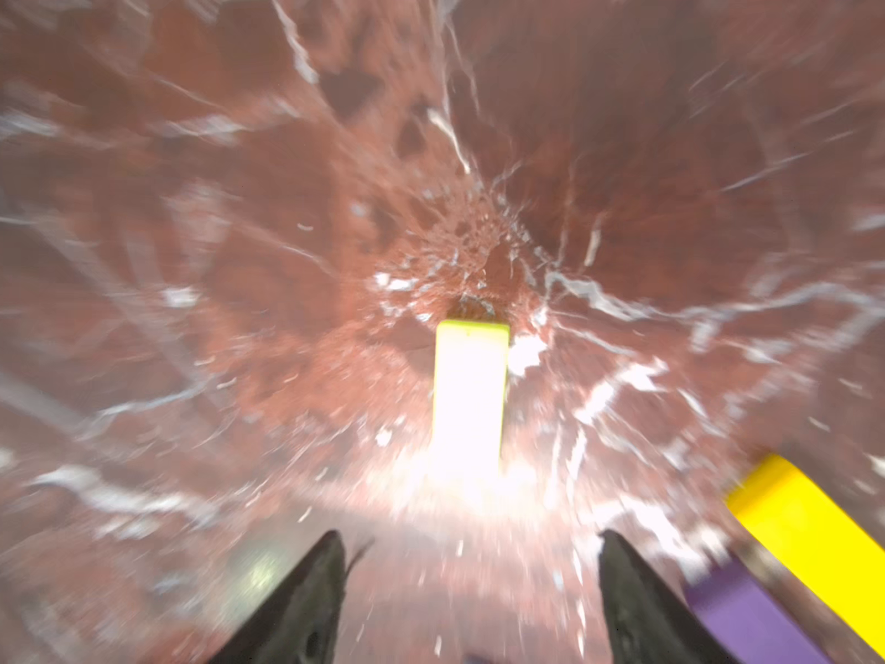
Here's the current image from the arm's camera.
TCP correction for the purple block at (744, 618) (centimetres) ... 12 right, then 9 down
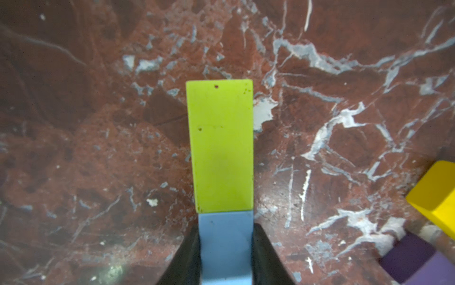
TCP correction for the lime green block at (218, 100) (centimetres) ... 0 left, then 7 up
